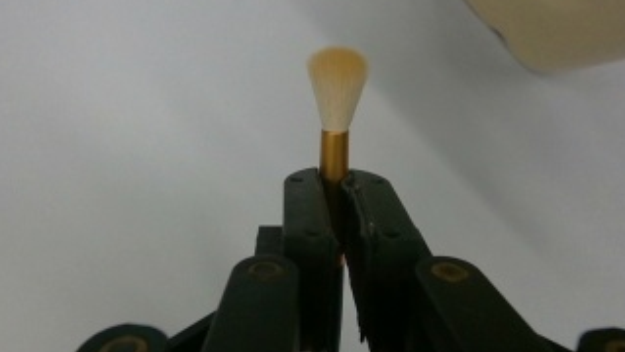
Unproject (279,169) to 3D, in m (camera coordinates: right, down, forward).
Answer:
(-0.014, -0.003, 0.180)

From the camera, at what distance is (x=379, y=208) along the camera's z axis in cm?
8.1

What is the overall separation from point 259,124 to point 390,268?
0.388 feet

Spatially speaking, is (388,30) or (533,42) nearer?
(533,42)

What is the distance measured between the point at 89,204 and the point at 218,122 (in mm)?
68

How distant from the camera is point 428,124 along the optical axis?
17.9 centimetres

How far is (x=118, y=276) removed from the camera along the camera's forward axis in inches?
7.26

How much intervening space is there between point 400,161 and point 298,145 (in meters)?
0.043

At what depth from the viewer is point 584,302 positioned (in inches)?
7.27

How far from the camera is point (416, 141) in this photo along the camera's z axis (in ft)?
0.589

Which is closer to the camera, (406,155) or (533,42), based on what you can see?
(533,42)

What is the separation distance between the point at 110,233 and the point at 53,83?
69mm

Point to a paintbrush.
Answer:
(336, 110)

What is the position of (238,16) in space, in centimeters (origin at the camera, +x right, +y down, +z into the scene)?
(-3.1, -6.6, 17.6)

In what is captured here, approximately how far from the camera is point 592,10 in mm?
119

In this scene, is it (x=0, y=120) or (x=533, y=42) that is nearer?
(x=533, y=42)

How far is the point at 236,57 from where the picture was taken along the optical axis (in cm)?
17.7

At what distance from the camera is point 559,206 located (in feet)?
0.595
